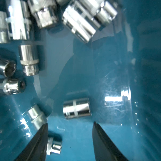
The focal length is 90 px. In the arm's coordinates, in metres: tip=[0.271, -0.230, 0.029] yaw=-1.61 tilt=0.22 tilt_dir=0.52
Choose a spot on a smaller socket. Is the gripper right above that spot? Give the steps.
Smaller socket: at (55, 146)
Going straight down, the gripper lands at: (72, 119)
Gap right in the image: about -0.022 m
Gap up in the image: about -0.038 m
Image right, in the arm's axes = (cos(yaw), sin(yaw)) = (cos(-1.61), sin(-1.61)) = (-0.039, -0.999)
Image up, in the arm's axes = (-sin(yaw), cos(yaw)) = (0.999, -0.039)
Move = gap right * image right + gap up * image up = -0.022 * (-0.039, -0.999) + (-0.038) * (0.999, -0.039) = (-0.037, 0.023) m
Goal = tip + move = (0.271, -0.230) + (-0.037, 0.023) = (0.234, -0.207) m
Length of the move = sqrt((-0.037)^2 + 0.023^2) = 0.044 m
Lined up (within 0.02 m)? 0.044 >= 0.02, so no
